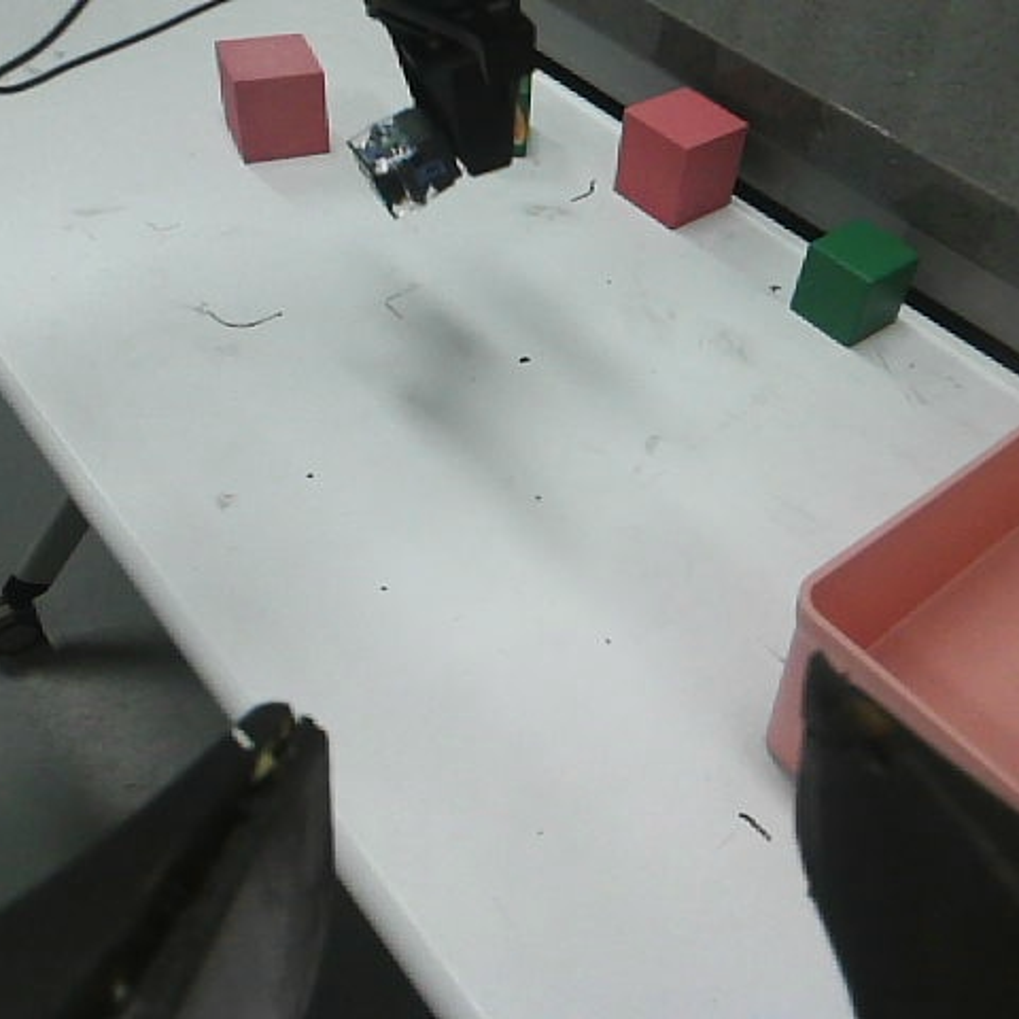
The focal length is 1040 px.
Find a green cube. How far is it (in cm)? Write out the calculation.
Location: (856, 274)
Edge pixels: (828, 331), (879, 228)
Size in the image = sqrt((879 - 828)**2 + (331 - 228)**2) = 115 px
Actual size ~ 6.7 cm
Distance = focal length * actual size / size in the image = 1040 * 6.7 / 115 = 60.6 cm
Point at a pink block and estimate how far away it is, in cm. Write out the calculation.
Location: (272, 75)
Edge pixels: (224, 103), (323, 90)
Size in the image = sqrt((323 - 224)**2 + (103 - 90)**2) = 100 px
Actual size ~ 6.5 cm
Distance = focal length * actual size / size in the image = 1040 * 6.5 / 100 = 67.6 cm
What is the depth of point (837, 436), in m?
0.59
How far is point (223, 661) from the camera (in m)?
0.46
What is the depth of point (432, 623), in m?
0.48
